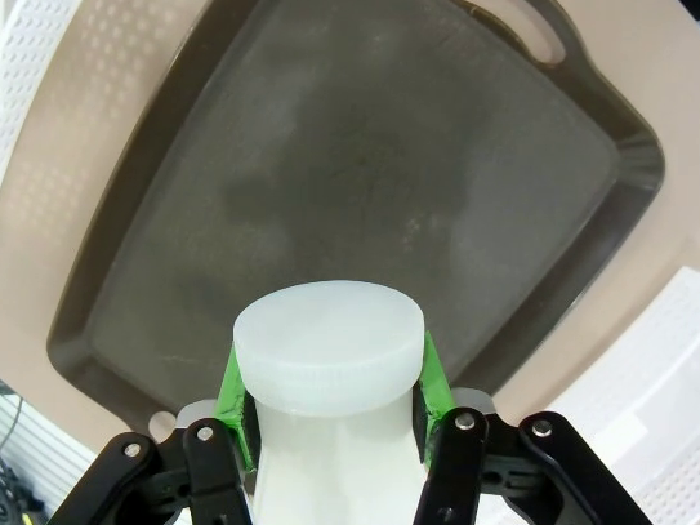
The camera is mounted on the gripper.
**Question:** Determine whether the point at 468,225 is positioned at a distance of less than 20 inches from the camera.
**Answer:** yep

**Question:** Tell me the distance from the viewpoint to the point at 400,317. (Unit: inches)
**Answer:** 5.1

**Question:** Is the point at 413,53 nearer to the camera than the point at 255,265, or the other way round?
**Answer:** point at 413,53

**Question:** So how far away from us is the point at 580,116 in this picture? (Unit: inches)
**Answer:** 10.2

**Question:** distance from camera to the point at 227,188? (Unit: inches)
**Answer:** 11.0

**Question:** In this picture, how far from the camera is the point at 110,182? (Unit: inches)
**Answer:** 10.2

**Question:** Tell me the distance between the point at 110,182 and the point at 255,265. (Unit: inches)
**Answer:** 4.2

